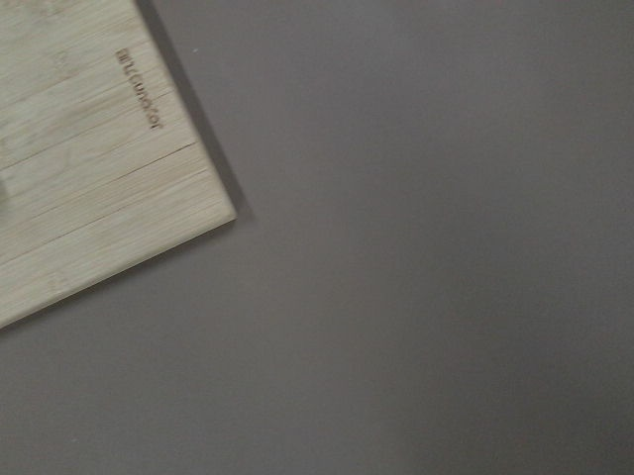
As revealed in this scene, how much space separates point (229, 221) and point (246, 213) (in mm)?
15

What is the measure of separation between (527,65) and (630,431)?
11.78 inches

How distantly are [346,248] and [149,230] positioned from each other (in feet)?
0.51

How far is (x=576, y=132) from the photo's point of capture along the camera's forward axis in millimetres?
366

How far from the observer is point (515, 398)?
14.11 inches

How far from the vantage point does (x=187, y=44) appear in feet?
1.24

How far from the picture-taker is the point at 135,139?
359 mm

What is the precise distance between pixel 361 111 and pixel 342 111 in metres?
0.01

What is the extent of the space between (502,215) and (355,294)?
0.13 metres

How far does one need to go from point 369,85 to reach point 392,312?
0.600 ft

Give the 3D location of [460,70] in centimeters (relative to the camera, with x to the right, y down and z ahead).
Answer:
(11.5, -13.7, 37.1)

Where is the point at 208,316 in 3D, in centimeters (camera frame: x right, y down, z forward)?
(-8.7, 6.1, 36.7)

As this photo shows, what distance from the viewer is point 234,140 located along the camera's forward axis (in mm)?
373

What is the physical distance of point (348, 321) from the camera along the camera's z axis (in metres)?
0.36

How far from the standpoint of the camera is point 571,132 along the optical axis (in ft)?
1.20

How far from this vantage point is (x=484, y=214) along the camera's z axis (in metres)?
0.36

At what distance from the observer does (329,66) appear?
373 mm

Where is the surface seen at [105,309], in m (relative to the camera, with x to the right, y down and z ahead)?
(-0.170, 0.056, 0.370)
